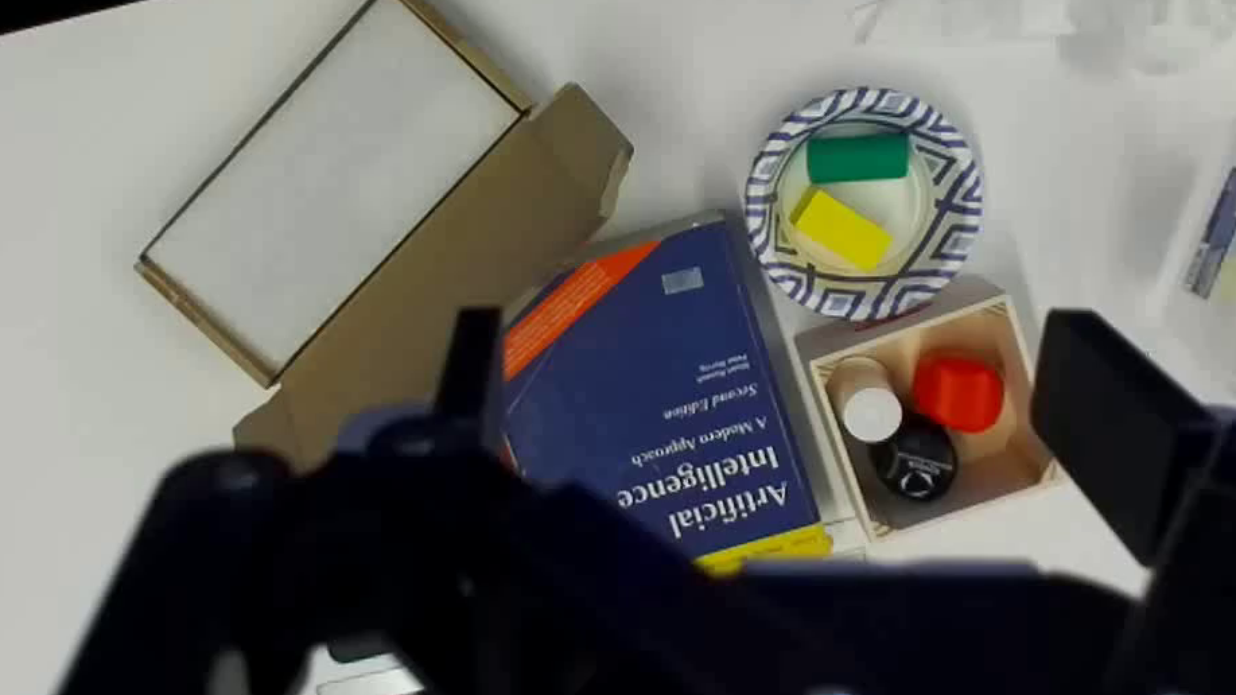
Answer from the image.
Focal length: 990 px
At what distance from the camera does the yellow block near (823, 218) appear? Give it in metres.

0.667 m

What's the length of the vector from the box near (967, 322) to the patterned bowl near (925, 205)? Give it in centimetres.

8.5 cm

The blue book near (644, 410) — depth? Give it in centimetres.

66.9 cm

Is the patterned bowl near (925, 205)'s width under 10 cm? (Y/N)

N

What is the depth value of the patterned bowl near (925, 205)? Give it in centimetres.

68.1 cm

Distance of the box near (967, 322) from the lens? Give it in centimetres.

67.8 cm

